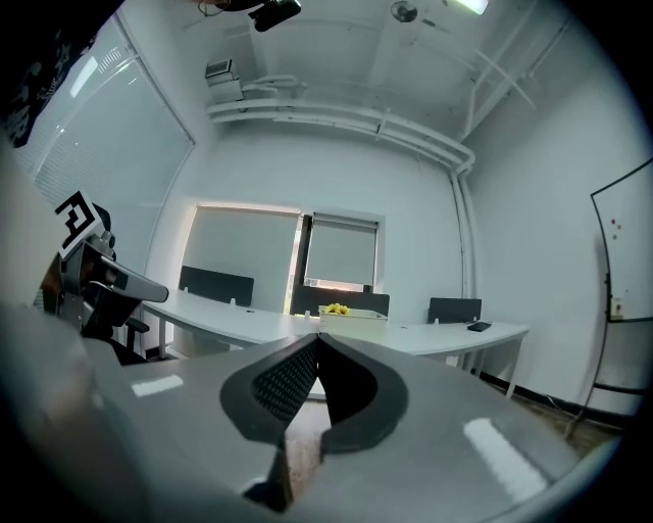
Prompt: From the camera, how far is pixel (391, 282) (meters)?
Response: The camera is 1.328 m from pixel (391, 282).

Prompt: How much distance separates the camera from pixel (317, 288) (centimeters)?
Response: 119.6 cm, roughly.

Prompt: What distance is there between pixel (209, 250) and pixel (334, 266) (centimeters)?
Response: Close to 129.7 cm.

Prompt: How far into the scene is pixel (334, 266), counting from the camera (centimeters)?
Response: That's 150.9 cm.

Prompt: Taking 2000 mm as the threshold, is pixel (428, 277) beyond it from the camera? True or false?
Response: False.

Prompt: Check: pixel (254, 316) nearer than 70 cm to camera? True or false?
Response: False.

